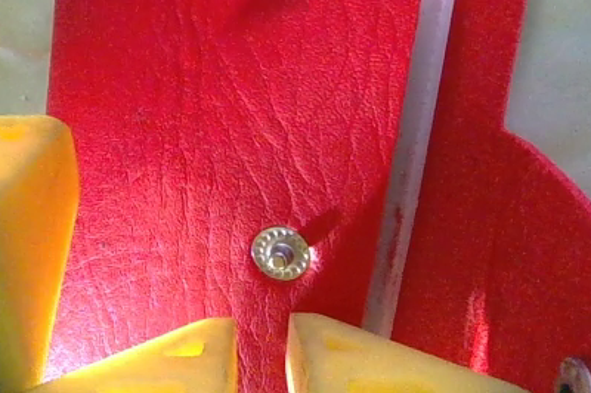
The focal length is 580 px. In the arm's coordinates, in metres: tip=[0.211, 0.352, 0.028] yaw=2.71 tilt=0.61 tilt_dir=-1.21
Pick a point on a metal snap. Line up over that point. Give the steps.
Metal snap: at (281, 251)
Going straight down, the gripper lands at: (268, 341)
Offset right in the image ≈ 0.004 m
Offset up in the image ≈ 0.016 m
Image right, in the arm's axes = (cos(yaw), sin(yaw)) = (cos(2.71), sin(2.71)) = (-0.908, 0.418)
Image up, in the arm's axes = (-sin(yaw), cos(yaw)) = (-0.418, -0.908)
Move = offset right · image right + offset up · image up = 0.004 · (-0.908, 0.418) + 0.016 · (-0.418, -0.908) = (-0.010, -0.013) m
Goal = tip + move = (0.211, 0.352) + (-0.010, -0.013) = (0.201, 0.339) m
Length of the move = √((-0.010)² + (-0.013)²) = 0.016 m
Already lined up (within 0.02 m)? 0.016 < 0.02, so yes
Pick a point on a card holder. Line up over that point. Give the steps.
Card holder: at (220, 87)
Going straight down, the gripper lands at: (268, 341)
Offset right in the image ≈ -0.006 m
Offset up in the image ≈ 0.042 m
Image right, in the arm's axes = (cos(yaw), sin(yaw)) = (cos(2.71), sin(2.71)) = (-0.908, 0.418)
Image up, in the arm's axes = (-sin(yaw), cos(yaw)) = (-0.418, -0.908)
Move = offset right · image right + offset up · image up = -0.006 · (-0.908, 0.418) + 0.042 · (-0.418, -0.908) = (-0.012, -0.041) m
Goal = tip + move = (0.211, 0.352) + (-0.012, -0.041) = (0.199, 0.311) m
Length of the move = √((-0.012)² + (-0.041)²) = 0.043 m
Already lined up (within 0.02 m)? 0.043 ≥ 0.02, so no
